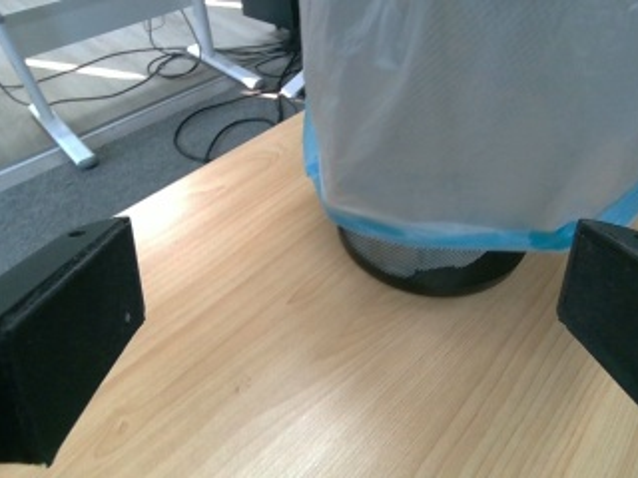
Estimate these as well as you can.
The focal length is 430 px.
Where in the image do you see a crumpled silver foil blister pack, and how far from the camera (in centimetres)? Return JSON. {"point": null, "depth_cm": null}
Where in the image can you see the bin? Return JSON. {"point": [499, 110]}
